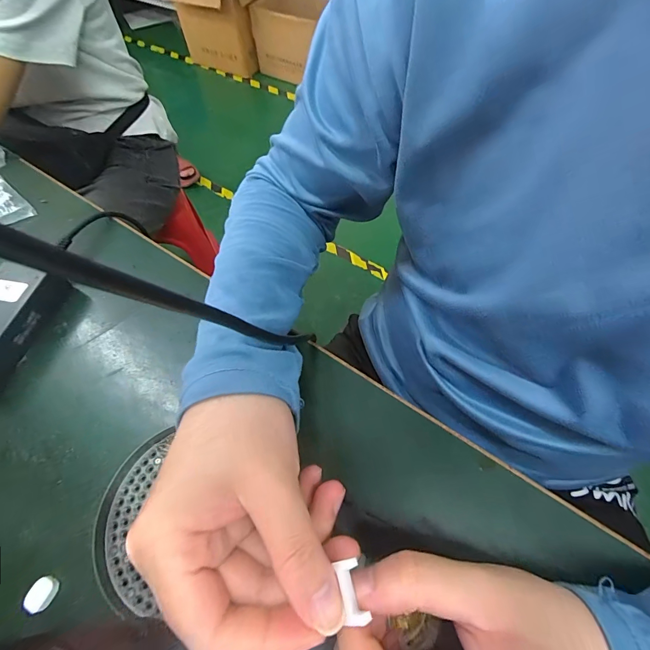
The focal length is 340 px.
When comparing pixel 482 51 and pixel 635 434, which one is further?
pixel 635 434

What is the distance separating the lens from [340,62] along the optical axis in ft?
0.717

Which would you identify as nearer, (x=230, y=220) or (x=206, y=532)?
(x=206, y=532)

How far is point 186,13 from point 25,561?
2.731m

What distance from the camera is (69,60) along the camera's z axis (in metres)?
0.524

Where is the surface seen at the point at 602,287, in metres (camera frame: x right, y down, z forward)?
(0.144, -0.020, 0.178)

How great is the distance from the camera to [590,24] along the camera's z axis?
0.438 ft

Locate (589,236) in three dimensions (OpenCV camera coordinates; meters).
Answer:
(0.129, -0.043, 0.167)

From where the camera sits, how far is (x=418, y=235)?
270 mm

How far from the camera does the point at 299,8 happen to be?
1.939 metres

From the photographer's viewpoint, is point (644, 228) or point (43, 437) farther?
point (43, 437)

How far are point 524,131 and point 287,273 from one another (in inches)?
6.80

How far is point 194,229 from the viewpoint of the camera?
98.7cm

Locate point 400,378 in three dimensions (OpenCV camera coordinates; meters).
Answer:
(0.085, 0.060, 0.386)

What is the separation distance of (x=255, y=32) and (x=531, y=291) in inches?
93.41

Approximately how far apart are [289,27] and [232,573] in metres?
2.496

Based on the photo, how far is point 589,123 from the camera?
0.486ft

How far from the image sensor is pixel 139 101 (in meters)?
0.709

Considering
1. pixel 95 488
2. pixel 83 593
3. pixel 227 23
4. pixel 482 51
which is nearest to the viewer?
pixel 482 51

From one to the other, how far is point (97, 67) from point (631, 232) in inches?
32.56

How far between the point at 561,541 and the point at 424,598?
156 mm

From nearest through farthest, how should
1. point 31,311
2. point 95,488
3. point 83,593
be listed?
1. point 83,593
2. point 95,488
3. point 31,311

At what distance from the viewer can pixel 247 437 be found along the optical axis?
155 millimetres
